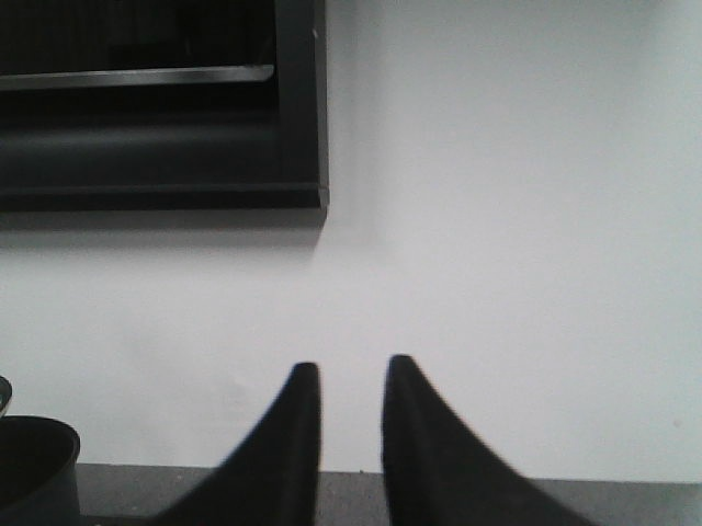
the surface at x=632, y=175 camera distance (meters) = 0.544
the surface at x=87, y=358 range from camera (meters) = 0.615
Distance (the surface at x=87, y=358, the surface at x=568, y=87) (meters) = 0.595
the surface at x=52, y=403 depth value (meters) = 0.627
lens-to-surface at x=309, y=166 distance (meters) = 0.507
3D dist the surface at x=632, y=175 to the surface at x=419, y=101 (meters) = 0.227
